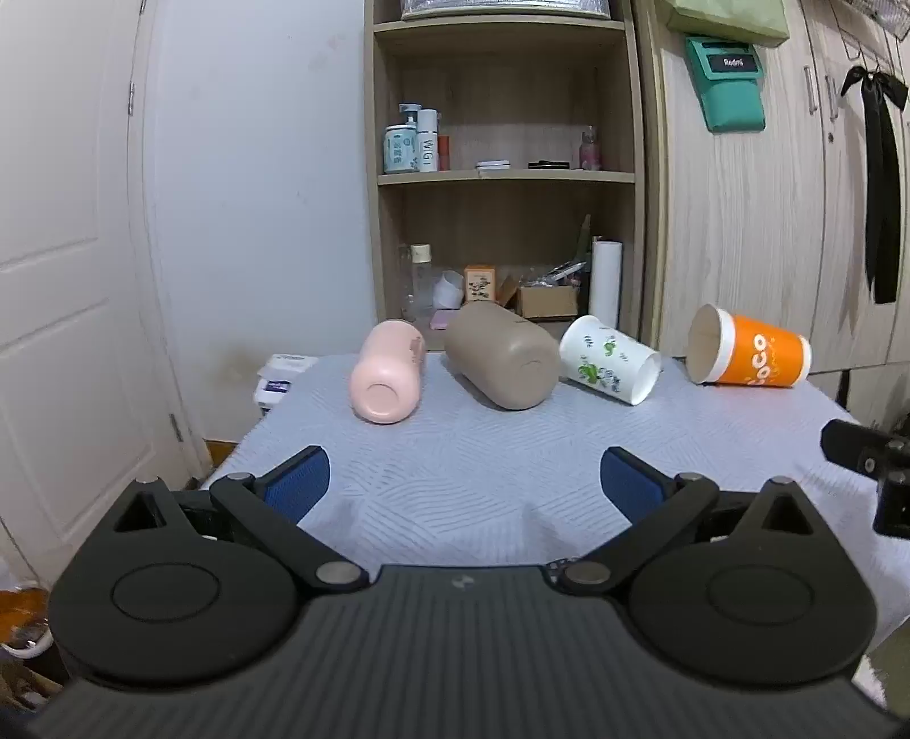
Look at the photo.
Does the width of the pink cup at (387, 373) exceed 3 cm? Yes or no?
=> yes
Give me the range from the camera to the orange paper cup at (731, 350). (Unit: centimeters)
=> That's 35.0 cm.
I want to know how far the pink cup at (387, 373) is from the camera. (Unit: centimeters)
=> The camera is 33.0 cm from the pink cup at (387, 373).
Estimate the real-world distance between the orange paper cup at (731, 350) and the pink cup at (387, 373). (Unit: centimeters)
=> Around 32.2 cm, point to point.
